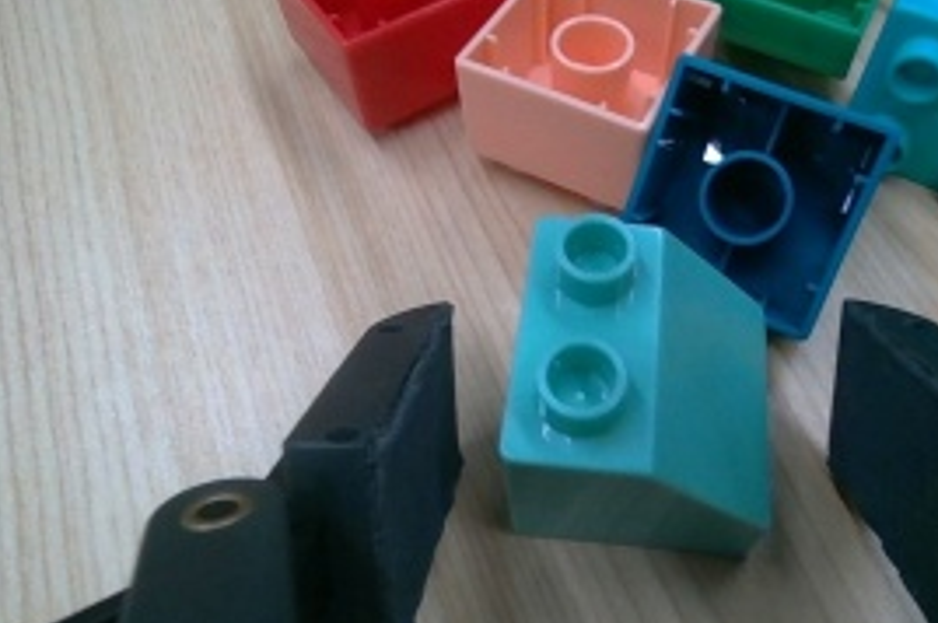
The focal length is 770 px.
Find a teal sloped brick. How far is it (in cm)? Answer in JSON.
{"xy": [638, 393], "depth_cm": 8.1}
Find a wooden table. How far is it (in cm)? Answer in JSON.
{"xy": [54, 236], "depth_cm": 12.5}
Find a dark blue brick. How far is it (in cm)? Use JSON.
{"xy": [754, 190], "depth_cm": 11.3}
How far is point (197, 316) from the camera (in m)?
0.12
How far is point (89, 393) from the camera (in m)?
0.11
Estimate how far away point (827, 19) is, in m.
0.12
